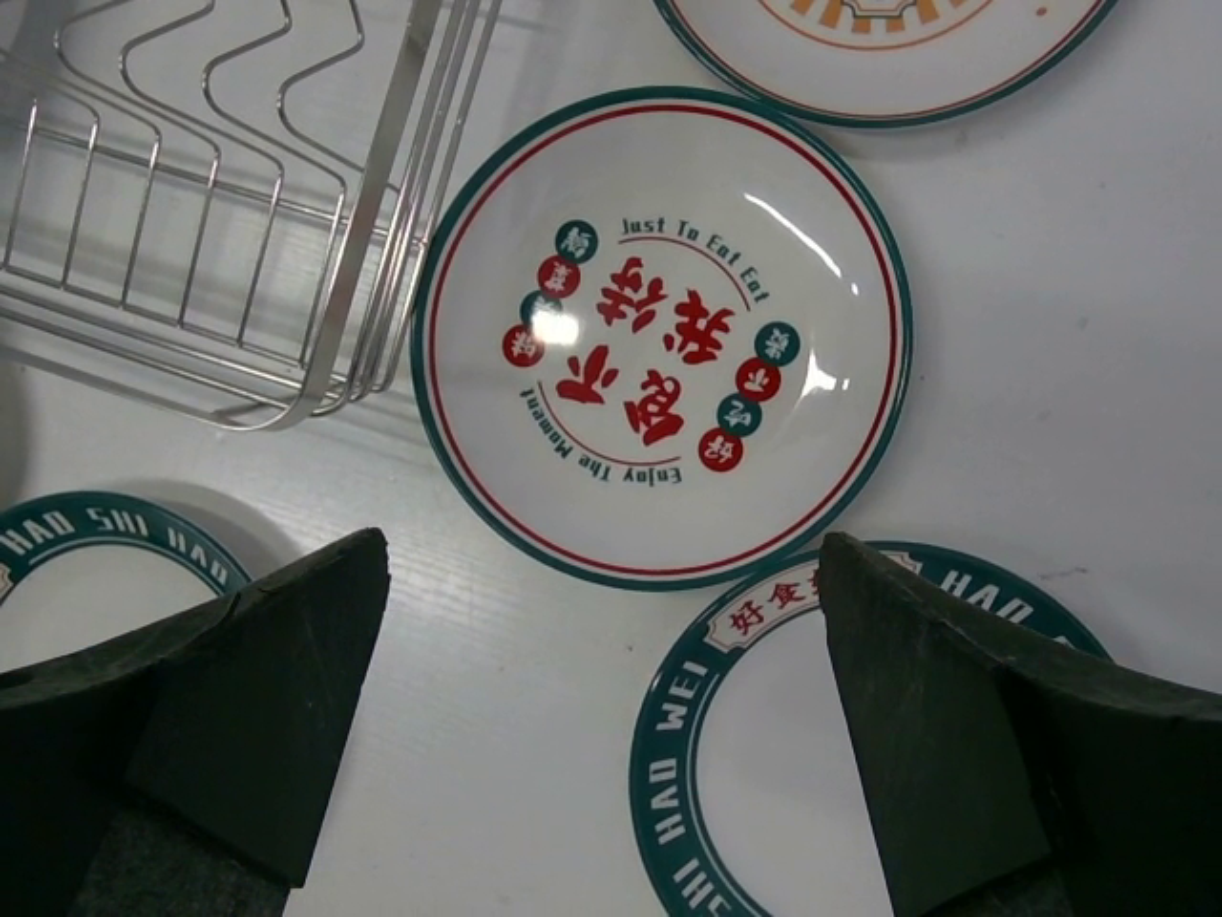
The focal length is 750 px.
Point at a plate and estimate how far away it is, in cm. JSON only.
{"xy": [663, 319], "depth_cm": 31.6}
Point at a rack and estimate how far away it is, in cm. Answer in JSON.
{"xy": [218, 224], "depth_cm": 34.4}
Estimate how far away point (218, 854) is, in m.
0.09
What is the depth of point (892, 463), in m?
0.31
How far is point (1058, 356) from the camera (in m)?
0.30
